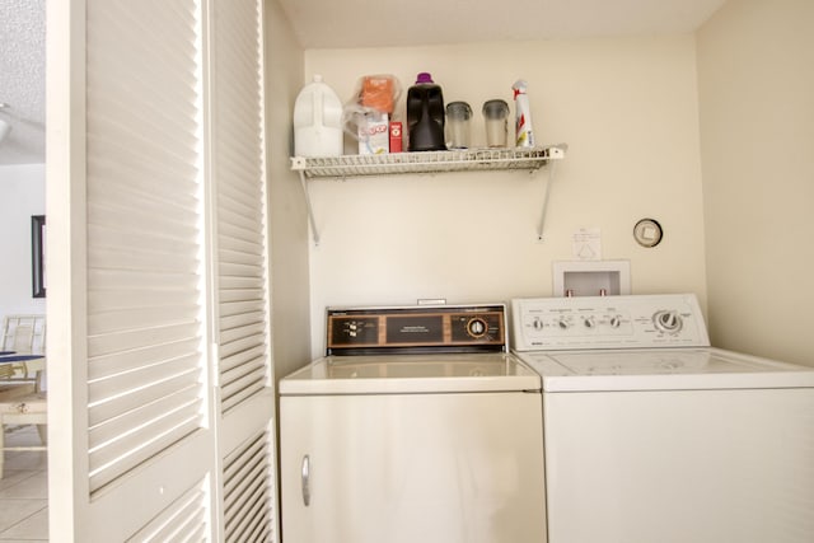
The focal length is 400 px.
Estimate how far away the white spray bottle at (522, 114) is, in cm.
167.0
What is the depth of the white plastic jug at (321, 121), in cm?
168.5
